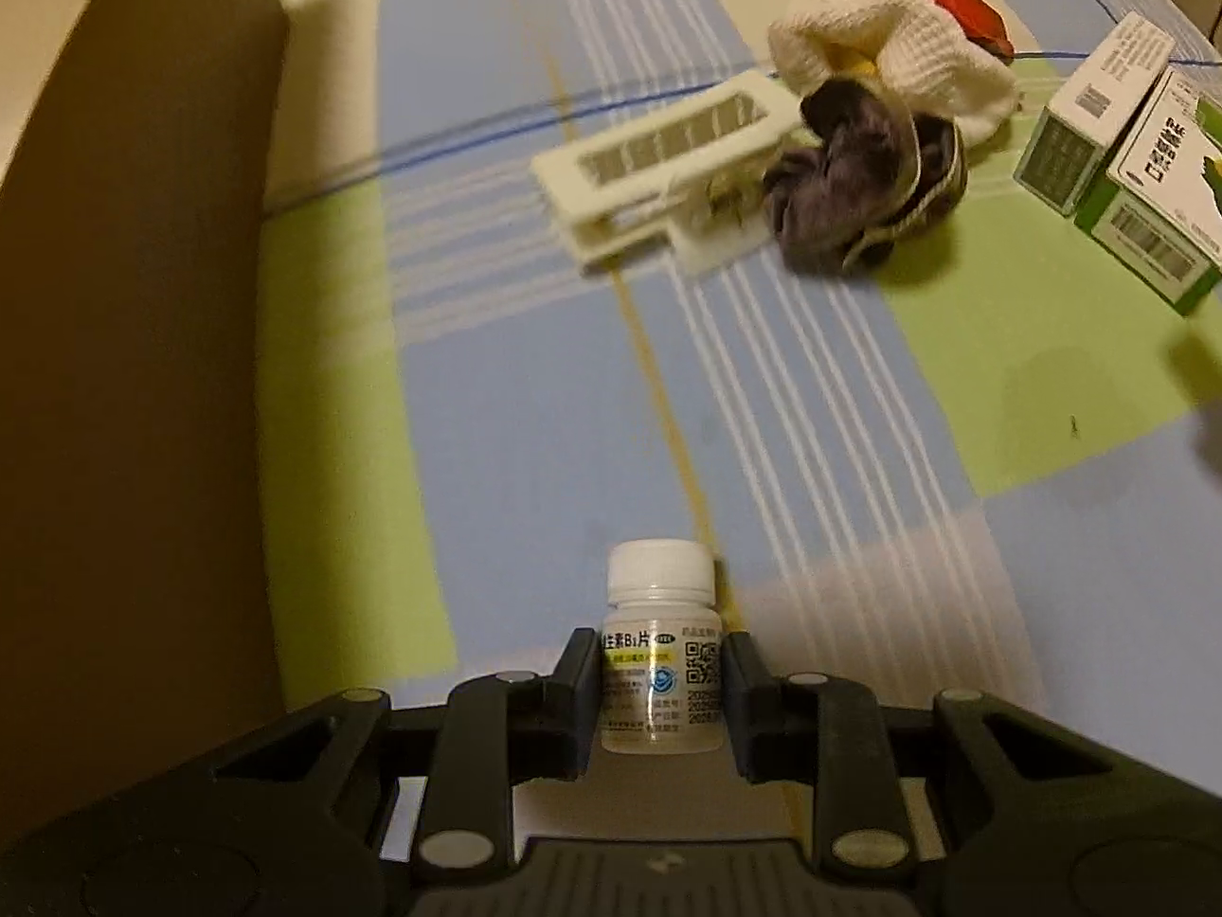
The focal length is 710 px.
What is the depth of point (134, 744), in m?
0.095
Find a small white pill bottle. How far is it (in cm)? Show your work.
Location: (663, 629)
Edge pixels: (662, 539), (662, 753)
Span in the image = 753 - 539 = 214 px
Real span: about 4.4 cm
Distance from the camera = focal length * real span / span in the image = 710 * 4.4 / 214 = 14.6 cm
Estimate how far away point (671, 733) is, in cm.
13.0
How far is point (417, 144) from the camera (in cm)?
22.0
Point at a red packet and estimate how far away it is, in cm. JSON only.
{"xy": [979, 22], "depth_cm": 21.7}
